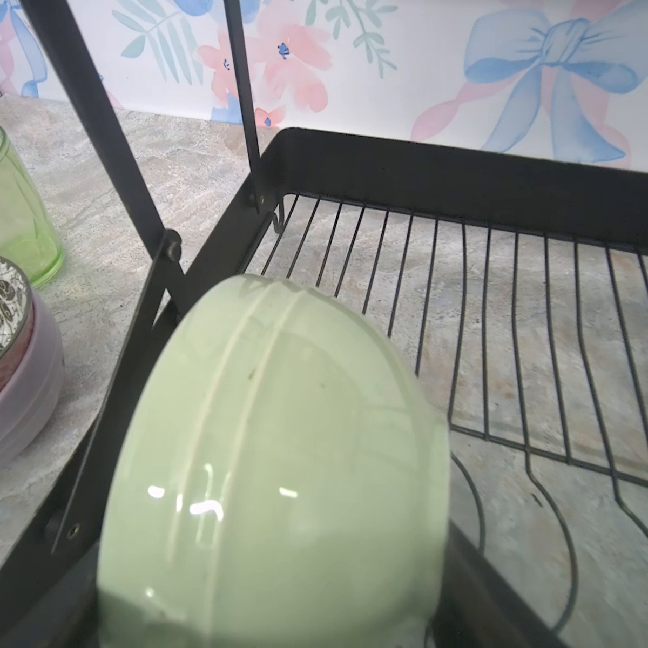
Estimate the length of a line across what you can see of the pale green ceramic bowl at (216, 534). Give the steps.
Actual span ≈ 7.2 cm
Opposite edges: (119, 461), (448, 461)
Apparent span = 448 - 119 = 329 px
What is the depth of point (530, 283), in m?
0.252
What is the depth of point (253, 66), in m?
0.384
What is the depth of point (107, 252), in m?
0.303
